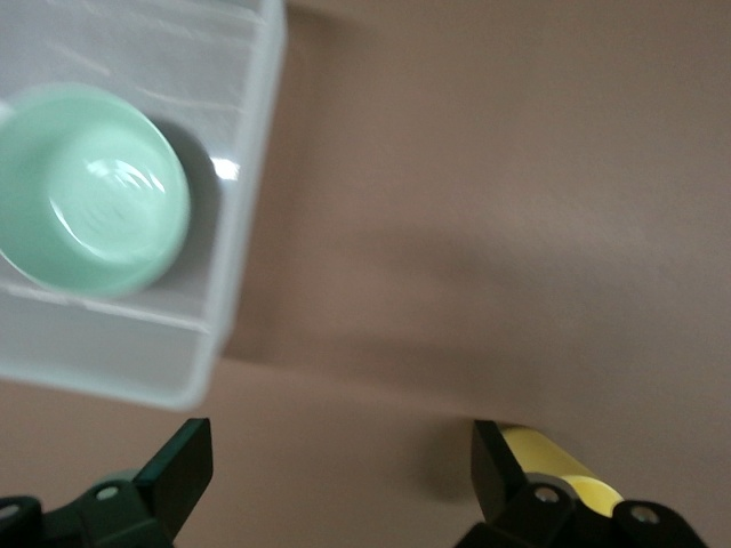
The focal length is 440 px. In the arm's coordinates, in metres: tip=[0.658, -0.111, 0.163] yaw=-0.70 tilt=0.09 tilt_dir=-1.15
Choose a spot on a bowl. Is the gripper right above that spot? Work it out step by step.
Bowl: pixel (95, 196)
Spot straight below the gripper: (338, 334)
Error right in the picture ≈ -0.165 m
Error up in the picture ≈ 0.103 m
Picture right, in the arm's axes = (cos(yaw), sin(yaw)) = (cos(-0.70), sin(-0.70)) = (0.765, -0.644)
Picture up, in the arm's axes = (-sin(yaw), cos(yaw)) = (0.644, 0.765)
Move = error right × picture right + error up × picture up = -0.165 × (0.765, -0.644) + 0.103 × (0.644, 0.765) = (-0.060, 0.185) m
Goal = tip + move = (0.658, -0.111) + (-0.060, 0.185) = (0.598, 0.074) m
Length of the move = √((-0.060)² + 0.185²) = 0.194 m
Lined up (within 0.02 m)? 0.194 ≥ 0.02, so no
